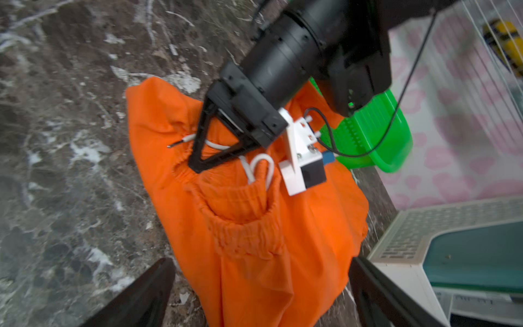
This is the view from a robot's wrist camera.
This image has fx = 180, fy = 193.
Depth-wise, along the approach, the white drawstring at (249, 168) lies in front of the fingers by 7.8 cm.
Before approaching the white drawstring at (249, 168), the arm must first move 1.0 cm to the left and 1.3 cm up.
